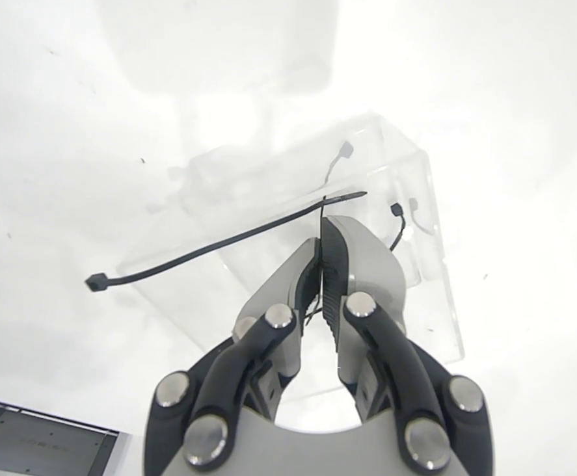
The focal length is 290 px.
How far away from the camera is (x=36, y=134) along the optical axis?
0.376ft

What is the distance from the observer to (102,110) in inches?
4.24

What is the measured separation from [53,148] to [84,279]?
0.07 meters

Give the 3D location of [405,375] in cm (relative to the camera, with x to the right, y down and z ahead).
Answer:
(2.8, 3.2, 6.5)

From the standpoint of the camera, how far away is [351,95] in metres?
0.10

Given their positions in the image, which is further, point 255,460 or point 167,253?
point 167,253

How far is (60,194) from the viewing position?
0.421 ft

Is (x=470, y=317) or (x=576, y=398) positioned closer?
(x=470, y=317)

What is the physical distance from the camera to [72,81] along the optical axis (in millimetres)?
103

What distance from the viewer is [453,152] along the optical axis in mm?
106

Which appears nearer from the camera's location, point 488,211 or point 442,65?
point 442,65

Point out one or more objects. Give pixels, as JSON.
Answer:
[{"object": "black zip tie", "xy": [202, 253]}, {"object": "clear plastic box", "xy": [425, 279]}]

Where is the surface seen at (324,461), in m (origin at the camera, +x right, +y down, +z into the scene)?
(0.008, 0.044, 0.058)

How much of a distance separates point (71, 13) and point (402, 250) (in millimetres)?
145

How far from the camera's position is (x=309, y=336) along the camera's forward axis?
0.17 metres

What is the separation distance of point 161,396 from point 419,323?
0.14m

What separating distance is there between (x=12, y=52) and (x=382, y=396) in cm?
14.8

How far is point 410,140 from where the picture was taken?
105 mm
